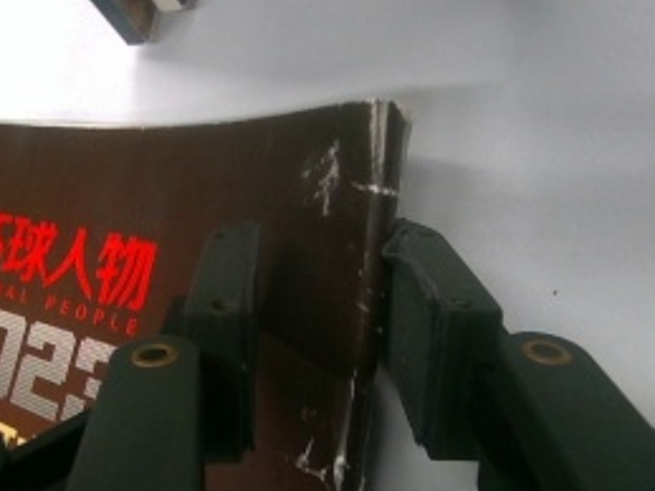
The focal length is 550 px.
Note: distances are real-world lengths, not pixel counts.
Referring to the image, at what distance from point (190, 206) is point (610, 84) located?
0.083m

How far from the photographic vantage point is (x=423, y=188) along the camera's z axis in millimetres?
109

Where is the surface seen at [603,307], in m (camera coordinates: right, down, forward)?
(0.045, 0.010, 0.096)

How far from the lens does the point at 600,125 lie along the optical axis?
10.3 cm

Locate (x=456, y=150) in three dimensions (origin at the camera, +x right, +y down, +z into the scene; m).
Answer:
(0.025, -0.019, 0.111)

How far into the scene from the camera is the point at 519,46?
0.366ft

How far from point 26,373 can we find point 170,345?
88mm

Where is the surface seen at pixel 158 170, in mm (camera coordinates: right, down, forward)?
(-43, -19, 134)

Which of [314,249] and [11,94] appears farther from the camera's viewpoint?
[11,94]

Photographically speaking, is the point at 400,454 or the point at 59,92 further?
the point at 59,92

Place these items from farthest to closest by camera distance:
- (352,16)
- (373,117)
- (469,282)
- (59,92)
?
(59,92) > (352,16) > (373,117) > (469,282)

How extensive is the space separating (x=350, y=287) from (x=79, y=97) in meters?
0.116

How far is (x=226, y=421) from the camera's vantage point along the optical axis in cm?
7.3

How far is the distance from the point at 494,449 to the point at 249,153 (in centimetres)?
6.9

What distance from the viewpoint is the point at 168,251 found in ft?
0.373

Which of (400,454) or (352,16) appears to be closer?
(400,454)

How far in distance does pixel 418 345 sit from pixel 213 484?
44 mm

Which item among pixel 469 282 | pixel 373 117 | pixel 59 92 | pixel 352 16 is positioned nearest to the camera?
pixel 469 282

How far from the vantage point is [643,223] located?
0.097 metres

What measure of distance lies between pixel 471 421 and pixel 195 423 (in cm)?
3.8

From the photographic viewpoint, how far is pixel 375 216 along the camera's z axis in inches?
3.58

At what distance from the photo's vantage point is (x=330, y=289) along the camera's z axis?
91 millimetres

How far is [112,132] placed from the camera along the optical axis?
14.4 cm
